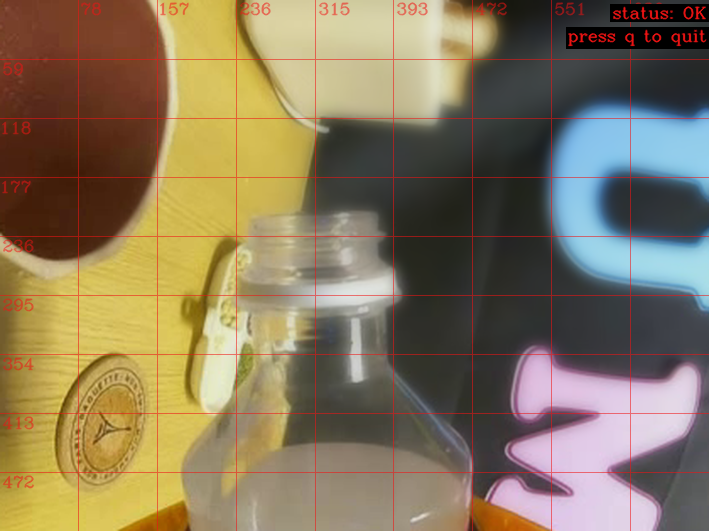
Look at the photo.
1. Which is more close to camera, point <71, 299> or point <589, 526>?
point <71, 299>
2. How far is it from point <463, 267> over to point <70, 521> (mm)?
571
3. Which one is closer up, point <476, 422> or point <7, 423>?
point <7, 423>
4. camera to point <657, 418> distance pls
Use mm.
656
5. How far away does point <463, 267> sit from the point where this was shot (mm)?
703
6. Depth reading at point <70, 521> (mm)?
234
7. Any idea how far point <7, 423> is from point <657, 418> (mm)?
749
